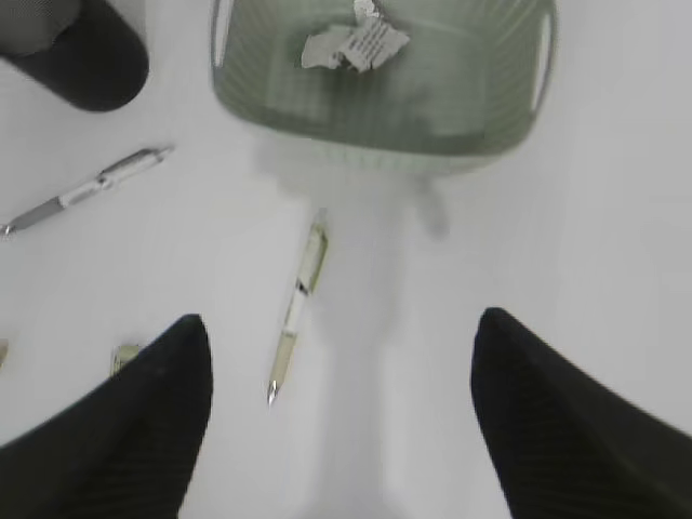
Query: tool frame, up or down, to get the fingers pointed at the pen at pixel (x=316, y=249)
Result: down
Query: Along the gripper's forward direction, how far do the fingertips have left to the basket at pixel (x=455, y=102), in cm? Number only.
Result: 31.4
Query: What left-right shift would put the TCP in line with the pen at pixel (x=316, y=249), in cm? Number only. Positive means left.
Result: 1.6
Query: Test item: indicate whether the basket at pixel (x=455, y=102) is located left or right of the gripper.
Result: right
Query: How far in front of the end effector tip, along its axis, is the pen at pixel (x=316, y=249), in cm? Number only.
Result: 26.0
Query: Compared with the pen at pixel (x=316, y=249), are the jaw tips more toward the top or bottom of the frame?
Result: bottom
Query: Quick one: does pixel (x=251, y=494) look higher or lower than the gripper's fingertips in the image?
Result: lower
